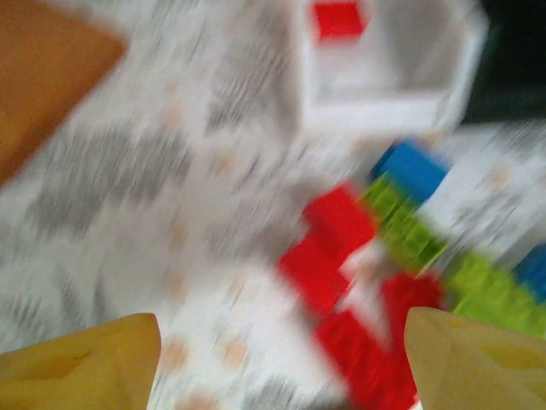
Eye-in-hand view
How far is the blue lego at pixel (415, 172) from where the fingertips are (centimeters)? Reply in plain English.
The straight-line distance between the gripper tips and the blue lego at pixel (415, 172) is 17.4 cm.
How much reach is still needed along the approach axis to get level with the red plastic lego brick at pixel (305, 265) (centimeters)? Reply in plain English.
Looking down the gripper's axis, the fingertips are behind the red plastic lego brick at pixel (305, 265) by 9.5 cm.
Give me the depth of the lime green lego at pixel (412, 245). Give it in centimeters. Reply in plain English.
From the viewpoint of this photo, the lime green lego at pixel (412, 245) is 22.3 cm away.
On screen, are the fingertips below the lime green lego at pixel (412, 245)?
Yep.
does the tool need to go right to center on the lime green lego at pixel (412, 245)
Yep
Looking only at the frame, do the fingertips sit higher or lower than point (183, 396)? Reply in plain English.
The fingertips are higher in the frame.
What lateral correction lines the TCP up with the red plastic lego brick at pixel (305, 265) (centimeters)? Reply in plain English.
Measured sideways from the fingers, the position of the red plastic lego brick at pixel (305, 265) is 1.6 cm to the right.
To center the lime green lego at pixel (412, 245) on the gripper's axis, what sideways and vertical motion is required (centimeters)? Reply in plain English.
In the end effector's frame, pointing the fingers straight at the lime green lego at pixel (412, 245) calls for a shift of 9.0 cm to the right and 5.0 cm down.
